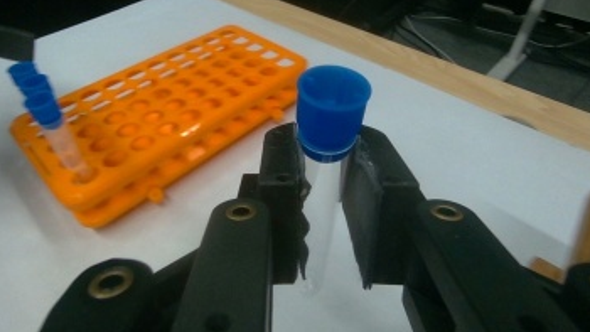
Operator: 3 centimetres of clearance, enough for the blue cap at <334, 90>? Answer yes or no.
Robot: yes
